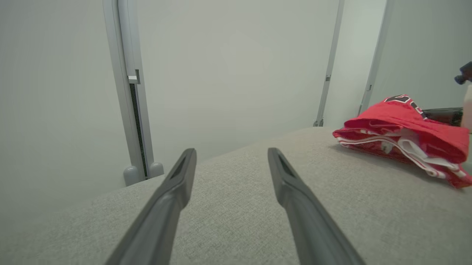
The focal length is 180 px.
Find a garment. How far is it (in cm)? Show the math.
Location: (392, 131)
Edge pixels: (401, 161), (420, 109)
Size in the image = √((420 - 401)² + (161 - 109)²) = 55 px
Real size ≈ 9.4 cm
Distance from the camera = focal length × real size / size in the image = 180 × 9.4 / 55 = 30.8 cm
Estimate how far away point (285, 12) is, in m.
0.708
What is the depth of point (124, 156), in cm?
50.1
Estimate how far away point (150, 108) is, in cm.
49.5
